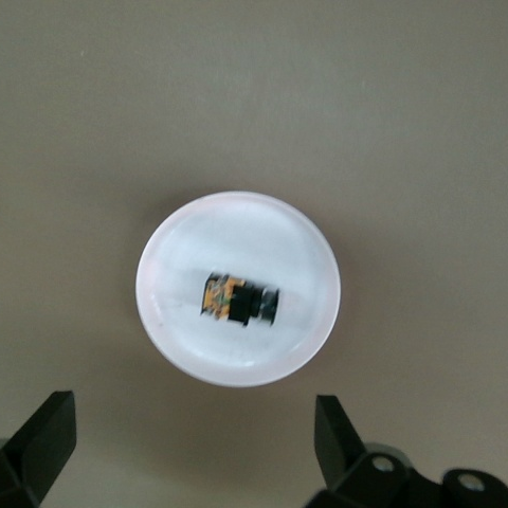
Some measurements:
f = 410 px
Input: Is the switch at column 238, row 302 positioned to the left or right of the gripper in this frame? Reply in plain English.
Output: The switch at column 238, row 302 is positioned to the gripper's right.
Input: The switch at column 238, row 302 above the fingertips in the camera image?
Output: Yep.
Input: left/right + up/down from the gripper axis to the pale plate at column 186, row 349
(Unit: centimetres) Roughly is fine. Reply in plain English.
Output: In the gripper's own frame, pointing the fingers straight at the pale plate at column 186, row 349 calls for a shift of 3 cm to the left and 6 cm down.
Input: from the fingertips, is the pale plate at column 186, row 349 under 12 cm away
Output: Nope.
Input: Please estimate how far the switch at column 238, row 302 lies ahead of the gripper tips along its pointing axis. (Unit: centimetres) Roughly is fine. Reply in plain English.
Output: The forward offset of the switch at column 238, row 302 from the gripper's fingertips along the tool axis is 20 cm.
